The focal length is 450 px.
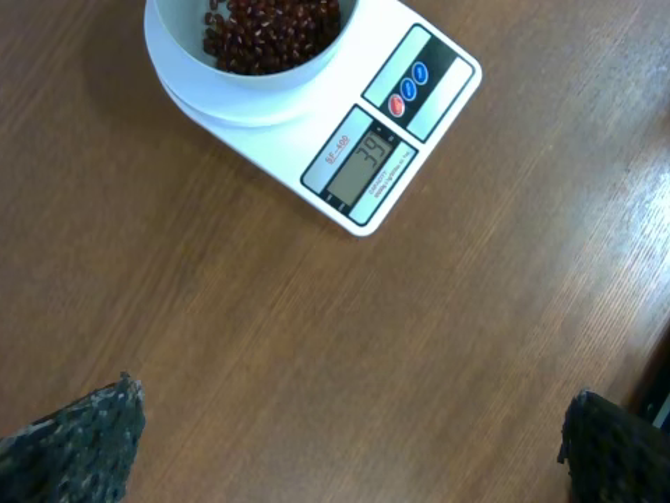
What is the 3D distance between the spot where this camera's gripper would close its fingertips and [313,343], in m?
0.232

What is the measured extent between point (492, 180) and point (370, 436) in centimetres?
20.3

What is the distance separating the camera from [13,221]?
34.4 cm

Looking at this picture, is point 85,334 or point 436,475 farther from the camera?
point 85,334

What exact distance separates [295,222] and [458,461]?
0.205 metres

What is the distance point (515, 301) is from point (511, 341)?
1.15 inches

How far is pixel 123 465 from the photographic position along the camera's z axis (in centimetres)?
9.0

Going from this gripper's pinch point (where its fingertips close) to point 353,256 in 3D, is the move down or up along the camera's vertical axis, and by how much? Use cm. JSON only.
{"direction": "up", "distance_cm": 3.0}

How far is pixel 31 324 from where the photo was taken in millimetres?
336

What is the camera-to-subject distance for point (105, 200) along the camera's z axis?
341 mm

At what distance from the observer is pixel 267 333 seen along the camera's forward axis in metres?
0.326

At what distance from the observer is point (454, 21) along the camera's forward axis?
0.339 meters

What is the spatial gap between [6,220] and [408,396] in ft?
1.048

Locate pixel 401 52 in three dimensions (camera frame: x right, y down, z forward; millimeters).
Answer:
(47, -140, 317)

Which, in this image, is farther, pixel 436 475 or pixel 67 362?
pixel 67 362

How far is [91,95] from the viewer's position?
34.9cm

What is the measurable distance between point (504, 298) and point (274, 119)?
202 millimetres

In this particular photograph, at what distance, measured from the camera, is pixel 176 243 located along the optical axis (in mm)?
335

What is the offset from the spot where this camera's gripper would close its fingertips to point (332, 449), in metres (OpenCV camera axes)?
(-0.006, 0.104, 0.222)

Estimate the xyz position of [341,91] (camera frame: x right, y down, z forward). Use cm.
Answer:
(0.5, -11.1, 31.4)

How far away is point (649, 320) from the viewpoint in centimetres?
31.3

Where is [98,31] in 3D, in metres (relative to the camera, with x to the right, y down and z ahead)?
(-0.180, -0.168, 0.354)

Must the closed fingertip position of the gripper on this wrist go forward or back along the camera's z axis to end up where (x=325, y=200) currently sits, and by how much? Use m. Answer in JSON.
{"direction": "forward", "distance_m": 0.218}

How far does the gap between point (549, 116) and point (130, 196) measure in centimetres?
31.6
